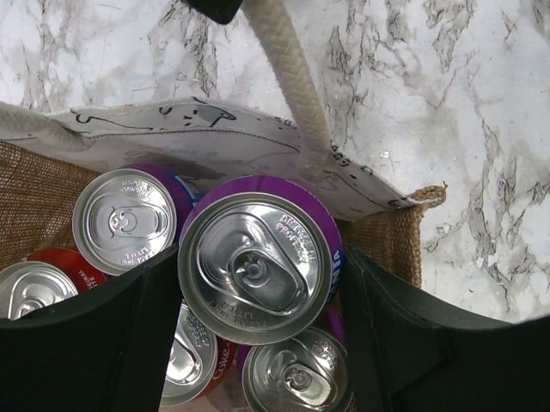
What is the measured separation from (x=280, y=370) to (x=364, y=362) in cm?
7.5

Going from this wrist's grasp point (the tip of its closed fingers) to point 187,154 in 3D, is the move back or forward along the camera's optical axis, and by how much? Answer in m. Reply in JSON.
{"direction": "forward", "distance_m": 0.034}

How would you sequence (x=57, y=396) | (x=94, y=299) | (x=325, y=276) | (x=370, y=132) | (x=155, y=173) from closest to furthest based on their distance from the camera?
(x=57, y=396) → (x=94, y=299) → (x=325, y=276) → (x=155, y=173) → (x=370, y=132)

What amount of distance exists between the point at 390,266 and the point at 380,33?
0.763 ft

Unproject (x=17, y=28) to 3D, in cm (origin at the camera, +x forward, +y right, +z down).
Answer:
(29.9, -23.3, -16.3)

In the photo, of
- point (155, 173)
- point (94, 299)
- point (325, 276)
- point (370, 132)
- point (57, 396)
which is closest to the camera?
point (57, 396)

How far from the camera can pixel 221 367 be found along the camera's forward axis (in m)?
0.168

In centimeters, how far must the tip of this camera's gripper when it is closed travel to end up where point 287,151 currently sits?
4.8

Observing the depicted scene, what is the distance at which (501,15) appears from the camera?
285 mm

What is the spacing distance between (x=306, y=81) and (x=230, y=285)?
7.0 cm

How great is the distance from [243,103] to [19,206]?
7.00 inches

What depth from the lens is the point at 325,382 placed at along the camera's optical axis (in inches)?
6.38

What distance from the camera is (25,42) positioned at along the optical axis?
298mm

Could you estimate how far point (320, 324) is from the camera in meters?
0.165

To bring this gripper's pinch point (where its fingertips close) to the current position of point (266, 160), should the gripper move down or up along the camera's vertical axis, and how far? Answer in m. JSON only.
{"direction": "up", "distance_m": 0.044}

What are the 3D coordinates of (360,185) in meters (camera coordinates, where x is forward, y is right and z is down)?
(0.137, 0.034, -0.010)

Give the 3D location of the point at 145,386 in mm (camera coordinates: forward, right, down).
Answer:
(98, -39, 52)

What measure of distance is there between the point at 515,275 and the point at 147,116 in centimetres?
29.6

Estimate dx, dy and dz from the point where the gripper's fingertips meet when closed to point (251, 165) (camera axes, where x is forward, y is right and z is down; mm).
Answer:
(35, -7, -43)

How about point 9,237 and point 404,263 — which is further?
point 9,237

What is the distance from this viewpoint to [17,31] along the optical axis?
0.298 m

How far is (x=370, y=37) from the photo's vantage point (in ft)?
0.944

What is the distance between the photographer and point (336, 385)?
16.1 centimetres

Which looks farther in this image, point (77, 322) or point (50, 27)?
point (50, 27)

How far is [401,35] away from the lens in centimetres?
28.7

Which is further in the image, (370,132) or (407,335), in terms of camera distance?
(370,132)

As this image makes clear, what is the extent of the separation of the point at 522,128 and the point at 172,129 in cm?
28.4
